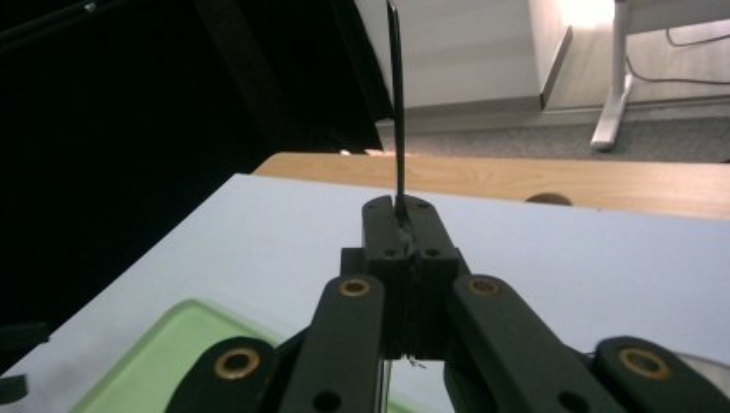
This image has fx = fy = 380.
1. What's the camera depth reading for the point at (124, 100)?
about 1.1 m
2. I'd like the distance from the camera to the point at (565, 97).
about 1.6 m
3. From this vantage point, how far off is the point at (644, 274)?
about 0.3 m
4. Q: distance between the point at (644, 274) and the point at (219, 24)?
about 1.4 m
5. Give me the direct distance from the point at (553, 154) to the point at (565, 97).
about 0.4 m
